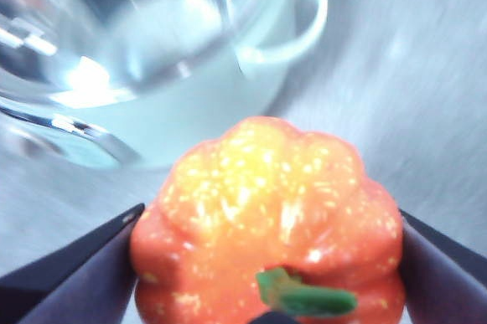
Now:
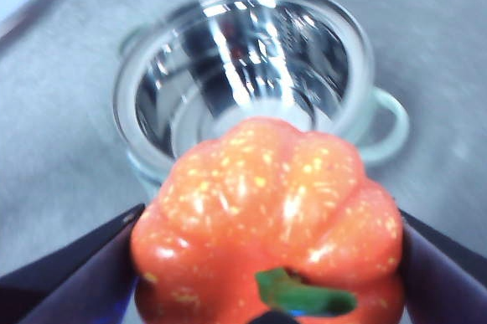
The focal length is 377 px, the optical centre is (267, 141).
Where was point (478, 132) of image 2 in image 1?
[418, 25]
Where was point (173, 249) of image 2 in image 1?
moved
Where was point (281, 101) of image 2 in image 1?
out of view
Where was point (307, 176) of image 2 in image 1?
moved
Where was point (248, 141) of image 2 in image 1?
moved
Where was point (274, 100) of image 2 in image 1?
out of view
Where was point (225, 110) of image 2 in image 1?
[115, 12]
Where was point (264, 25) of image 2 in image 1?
out of view
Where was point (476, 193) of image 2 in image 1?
[412, 97]
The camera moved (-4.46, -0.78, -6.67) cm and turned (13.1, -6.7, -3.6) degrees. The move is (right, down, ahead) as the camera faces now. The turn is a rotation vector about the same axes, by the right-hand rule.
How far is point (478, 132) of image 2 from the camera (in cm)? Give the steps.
Match in image 1: (418, 25)
Lens distortion: small
Without the rotation = (418, 25) rotated by (-13.1, 6.7, 3.6) degrees = (469, 122)
Disparity in y = 122 - 132 = -10 px
Pixels from centre = 122 - 141 = -19 px
Depth = (focal length · move down - pixels from centre · move ahead) / disparity = (377 · (-0.78) - (-19) · (-6.67)) / (-10) = (-294.06 - 126.73) / (-10) = -420.79 / (-10) = 42.1 cm
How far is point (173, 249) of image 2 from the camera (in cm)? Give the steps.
Match in image 1: it moved, so can't triangulate
Depth by eye ≈ 8.8 cm
